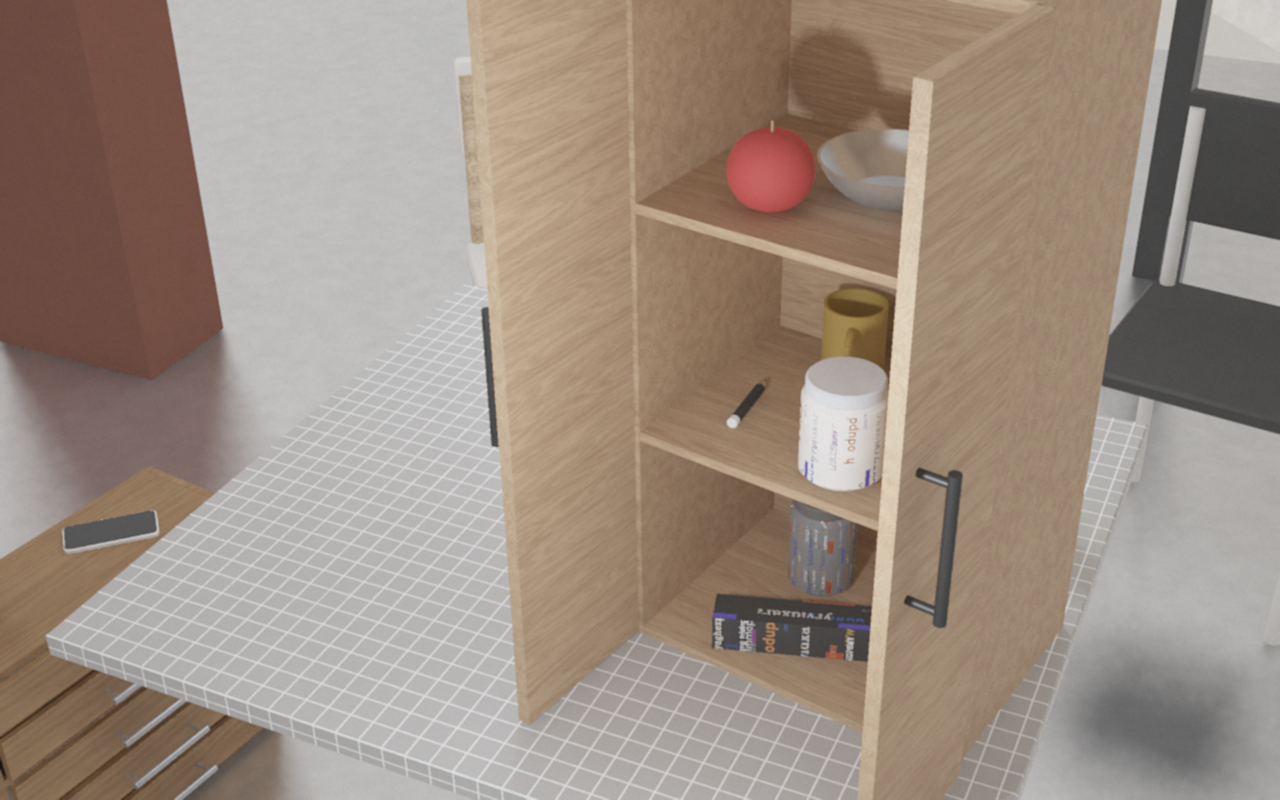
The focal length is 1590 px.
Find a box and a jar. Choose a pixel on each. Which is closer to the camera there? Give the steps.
Box: at (791, 627), depth ≈ 163.3 cm
Jar: at (843, 423), depth ≈ 143.0 cm
Depths: 143.0 < 163.3
Answer: jar
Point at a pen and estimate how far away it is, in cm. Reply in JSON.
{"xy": [746, 404], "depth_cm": 159.0}
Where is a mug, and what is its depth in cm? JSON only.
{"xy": [855, 325], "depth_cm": 159.6}
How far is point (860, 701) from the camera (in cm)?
159.1
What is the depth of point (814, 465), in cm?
146.8
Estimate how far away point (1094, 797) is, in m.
2.569
